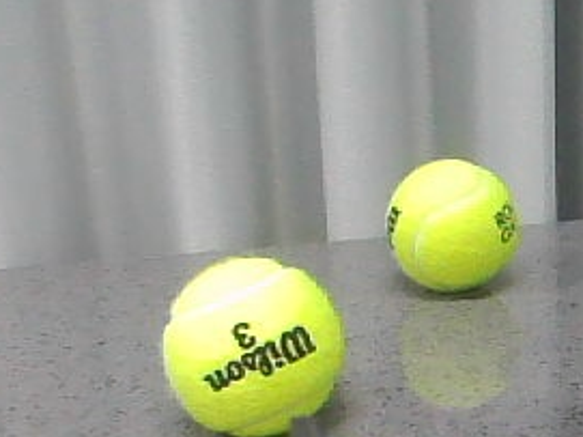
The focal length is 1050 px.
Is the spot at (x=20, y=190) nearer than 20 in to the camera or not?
no
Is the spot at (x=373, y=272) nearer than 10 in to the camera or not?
no
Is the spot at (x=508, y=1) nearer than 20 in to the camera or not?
no
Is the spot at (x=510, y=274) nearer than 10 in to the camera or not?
no
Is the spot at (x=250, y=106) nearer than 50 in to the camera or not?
yes
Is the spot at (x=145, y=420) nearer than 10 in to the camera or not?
no
